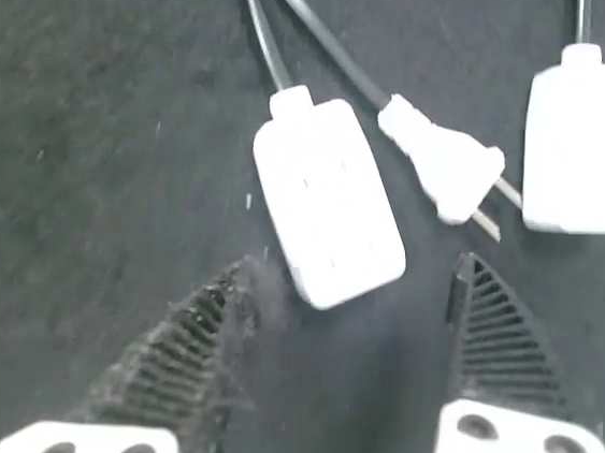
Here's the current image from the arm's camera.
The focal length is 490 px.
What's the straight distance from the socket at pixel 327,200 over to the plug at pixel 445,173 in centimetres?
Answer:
4.1
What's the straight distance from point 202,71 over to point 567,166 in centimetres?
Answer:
11.6
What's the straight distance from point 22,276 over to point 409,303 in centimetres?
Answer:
11.7
